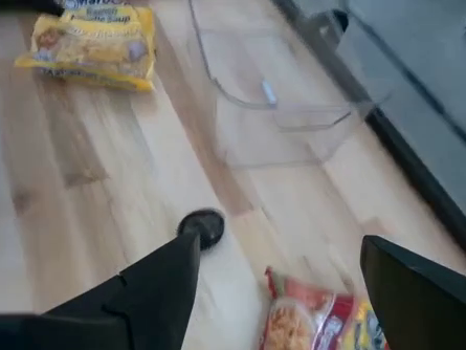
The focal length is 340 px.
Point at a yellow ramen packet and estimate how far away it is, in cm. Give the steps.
Pixel: (93, 45)
Edge pixels: (32, 34), (154, 50)
Size in the image = sqrt((154 - 32)**2 + (50 - 34)**2) = 123 px
Actual size ~ 12.8 cm
Distance = focal length * actual size / size in the image = 340 * 12.8 / 123 = 35.4 cm
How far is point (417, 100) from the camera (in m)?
1.963
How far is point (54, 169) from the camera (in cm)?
32.7
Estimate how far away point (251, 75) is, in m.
0.447
